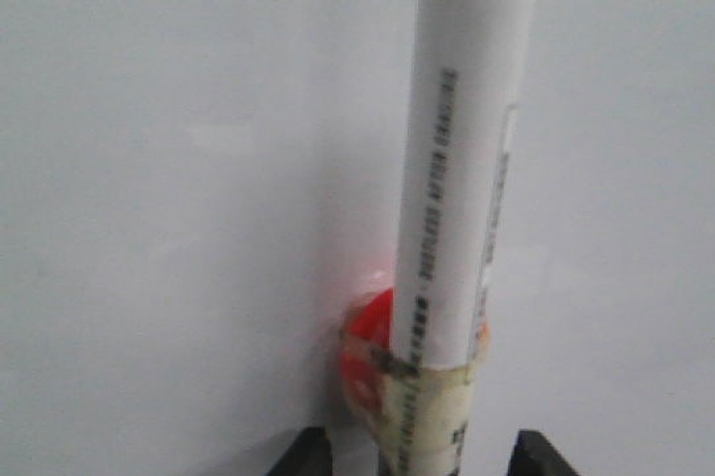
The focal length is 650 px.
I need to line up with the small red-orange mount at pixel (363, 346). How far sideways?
left 9mm
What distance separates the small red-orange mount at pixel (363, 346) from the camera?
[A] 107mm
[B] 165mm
[A] 107mm
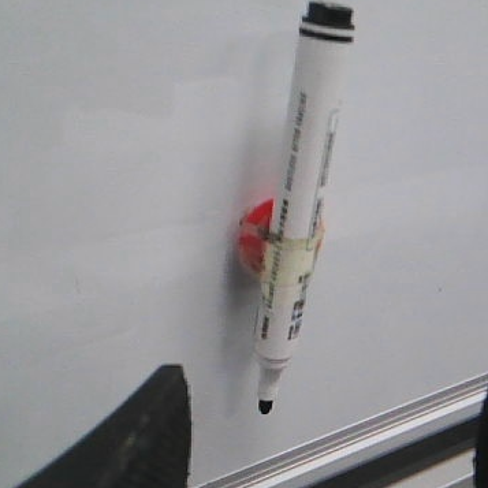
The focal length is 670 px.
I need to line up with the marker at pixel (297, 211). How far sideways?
left 10mm
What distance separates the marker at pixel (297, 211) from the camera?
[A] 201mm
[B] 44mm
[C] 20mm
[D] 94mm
[A] 201mm
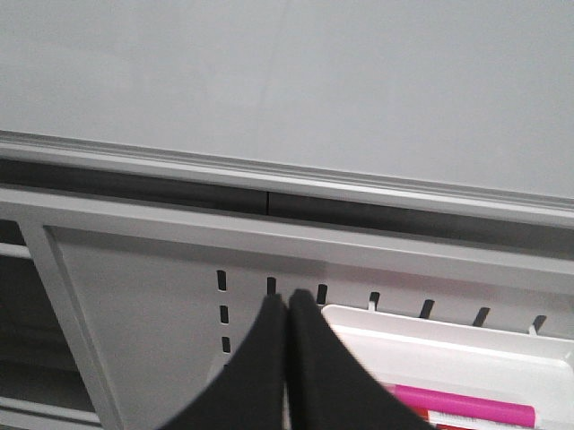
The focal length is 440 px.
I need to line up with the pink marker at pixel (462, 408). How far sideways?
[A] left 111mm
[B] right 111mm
[B] right 111mm
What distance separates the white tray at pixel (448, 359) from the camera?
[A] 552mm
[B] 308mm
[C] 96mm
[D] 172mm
[B] 308mm
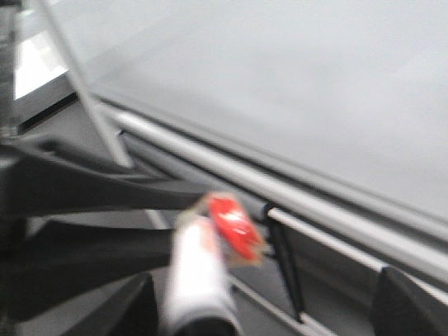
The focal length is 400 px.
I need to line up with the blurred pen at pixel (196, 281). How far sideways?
left 17mm
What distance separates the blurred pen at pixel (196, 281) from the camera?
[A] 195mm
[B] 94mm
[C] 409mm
[B] 94mm
